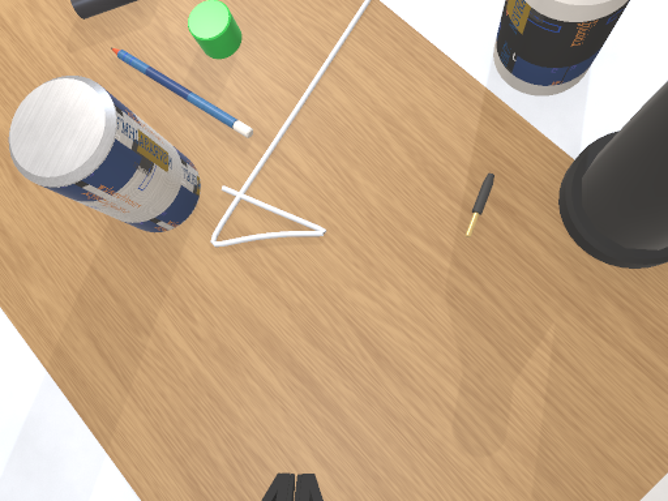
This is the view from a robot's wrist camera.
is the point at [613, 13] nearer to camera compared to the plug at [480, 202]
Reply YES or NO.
YES
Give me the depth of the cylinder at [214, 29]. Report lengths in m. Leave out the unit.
0.393
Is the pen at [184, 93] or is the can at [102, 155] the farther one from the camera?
pen
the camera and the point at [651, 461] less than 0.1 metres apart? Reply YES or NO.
NO
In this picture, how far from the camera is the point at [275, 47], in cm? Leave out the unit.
41.3
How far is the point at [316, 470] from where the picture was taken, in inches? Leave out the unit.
13.7
